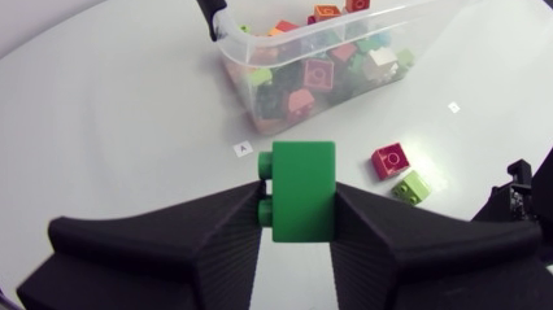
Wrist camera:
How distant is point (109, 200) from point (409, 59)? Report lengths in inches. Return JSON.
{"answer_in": 15.4}
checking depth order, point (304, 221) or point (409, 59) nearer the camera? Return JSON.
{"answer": "point (304, 221)"}
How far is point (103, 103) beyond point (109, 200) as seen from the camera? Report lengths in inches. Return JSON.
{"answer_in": 1.8}
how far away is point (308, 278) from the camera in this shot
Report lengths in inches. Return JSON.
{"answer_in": 10.8}
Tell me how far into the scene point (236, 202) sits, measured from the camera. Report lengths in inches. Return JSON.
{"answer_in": 3.1}
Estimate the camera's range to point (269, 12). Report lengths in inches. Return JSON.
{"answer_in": 13.5}
